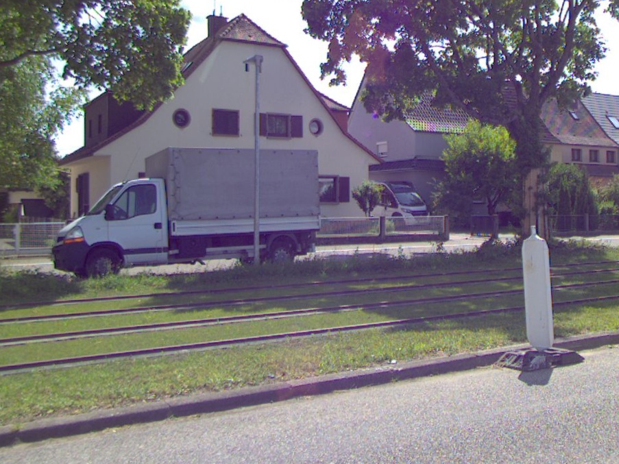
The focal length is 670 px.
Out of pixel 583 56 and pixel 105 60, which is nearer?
pixel 105 60

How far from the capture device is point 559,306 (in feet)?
30.8

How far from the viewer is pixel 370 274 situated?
1411 centimetres

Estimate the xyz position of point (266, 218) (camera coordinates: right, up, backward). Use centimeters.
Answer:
(-101, 32, -1614)

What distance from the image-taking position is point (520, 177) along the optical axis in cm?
2089

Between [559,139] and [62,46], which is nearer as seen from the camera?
[62,46]

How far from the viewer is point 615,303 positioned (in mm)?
9523

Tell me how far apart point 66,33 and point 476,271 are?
9.55 metres

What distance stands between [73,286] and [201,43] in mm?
22583

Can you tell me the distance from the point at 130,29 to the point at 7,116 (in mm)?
8076

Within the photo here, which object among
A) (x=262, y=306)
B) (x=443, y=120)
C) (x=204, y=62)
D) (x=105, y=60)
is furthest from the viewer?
(x=443, y=120)

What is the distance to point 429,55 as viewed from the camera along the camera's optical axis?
24119 millimetres

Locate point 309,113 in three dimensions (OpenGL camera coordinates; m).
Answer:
(0.03, 5.51, -32.29)

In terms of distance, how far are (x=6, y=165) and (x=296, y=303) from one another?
603 inches

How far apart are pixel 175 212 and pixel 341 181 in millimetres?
18761

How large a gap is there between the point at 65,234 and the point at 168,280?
111 inches

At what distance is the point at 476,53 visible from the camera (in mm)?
25083

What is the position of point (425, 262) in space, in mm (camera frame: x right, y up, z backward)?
(2754, -705, -15885)

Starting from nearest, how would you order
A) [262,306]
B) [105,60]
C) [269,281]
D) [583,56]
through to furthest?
[262,306] < [269,281] < [105,60] < [583,56]

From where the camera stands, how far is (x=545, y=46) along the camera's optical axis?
24.2 meters

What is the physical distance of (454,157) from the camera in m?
38.8

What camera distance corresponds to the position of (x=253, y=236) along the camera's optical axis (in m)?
14.9

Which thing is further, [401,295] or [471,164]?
[471,164]
